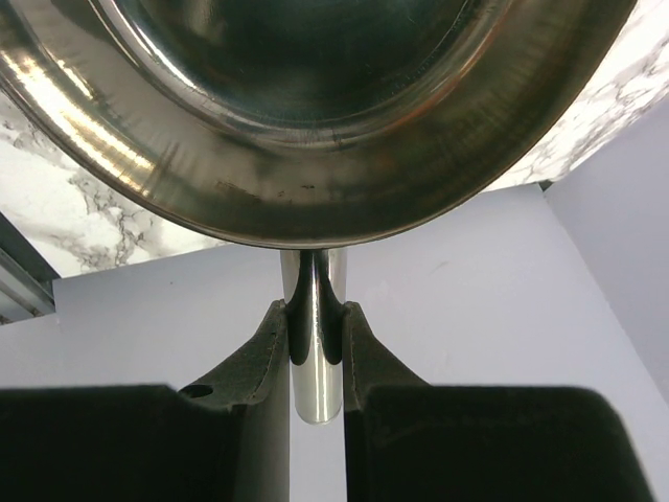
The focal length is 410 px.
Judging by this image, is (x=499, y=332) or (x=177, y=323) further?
(x=499, y=332)

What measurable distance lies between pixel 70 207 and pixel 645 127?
678mm

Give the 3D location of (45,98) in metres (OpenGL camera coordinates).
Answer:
(-0.056, 0.030, -0.078)

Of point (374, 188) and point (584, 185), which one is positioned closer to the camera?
point (374, 188)

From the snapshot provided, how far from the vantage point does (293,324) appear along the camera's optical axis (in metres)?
0.116

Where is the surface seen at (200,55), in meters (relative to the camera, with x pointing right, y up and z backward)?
(-0.036, 0.052, -0.108)

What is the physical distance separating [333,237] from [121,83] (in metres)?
0.061

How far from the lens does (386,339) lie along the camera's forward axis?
1.711 ft

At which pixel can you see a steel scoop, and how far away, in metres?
(315, 105), 0.118 metres

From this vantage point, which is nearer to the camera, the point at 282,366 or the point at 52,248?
the point at 282,366

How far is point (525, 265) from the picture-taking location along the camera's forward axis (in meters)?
0.635

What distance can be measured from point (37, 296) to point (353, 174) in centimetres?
44.5

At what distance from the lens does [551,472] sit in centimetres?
3.1

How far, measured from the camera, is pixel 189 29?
10.6 centimetres

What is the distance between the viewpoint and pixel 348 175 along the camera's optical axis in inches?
4.41

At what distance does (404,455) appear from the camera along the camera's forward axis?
3.1 cm

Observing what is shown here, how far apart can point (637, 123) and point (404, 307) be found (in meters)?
0.405

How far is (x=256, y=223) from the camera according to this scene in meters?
0.097
